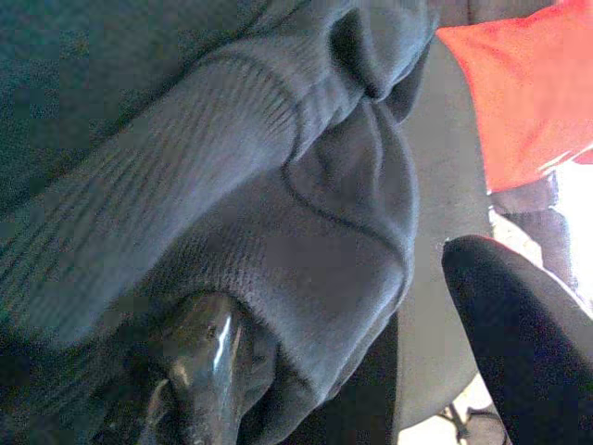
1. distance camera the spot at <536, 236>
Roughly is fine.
The spot at <536, 236> sits about 92 centimeters away.
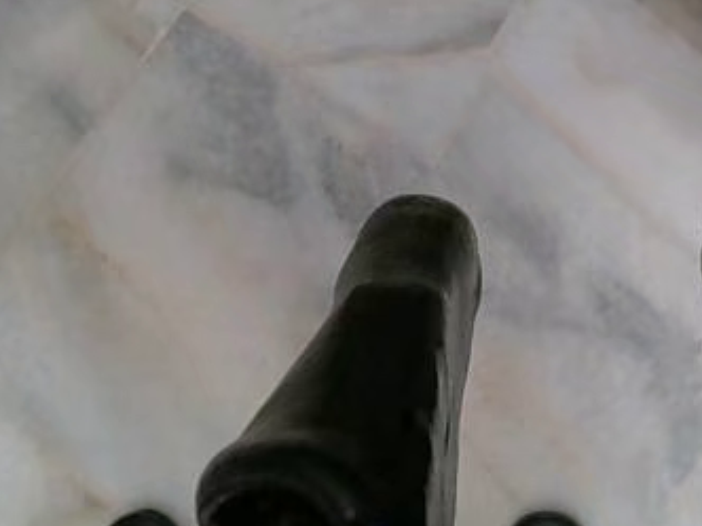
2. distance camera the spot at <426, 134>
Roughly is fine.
The spot at <426, 134> sits about 67 centimeters away.
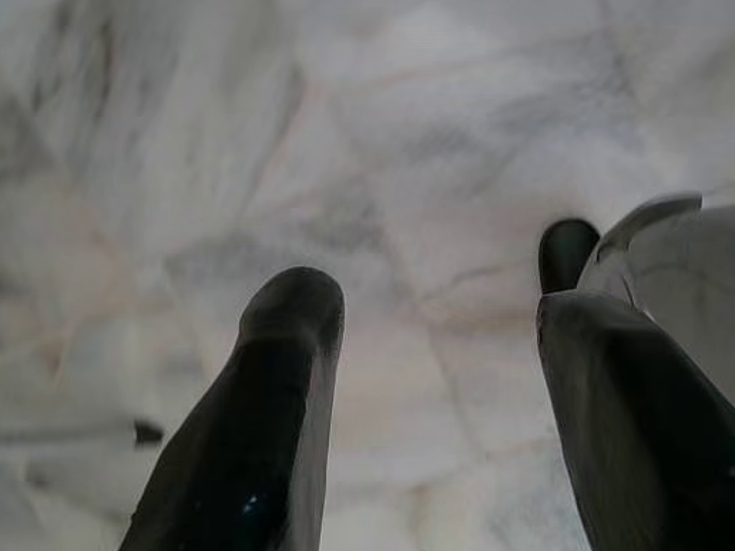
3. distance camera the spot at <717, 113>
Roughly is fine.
The spot at <717, 113> sits about 55 centimeters away.
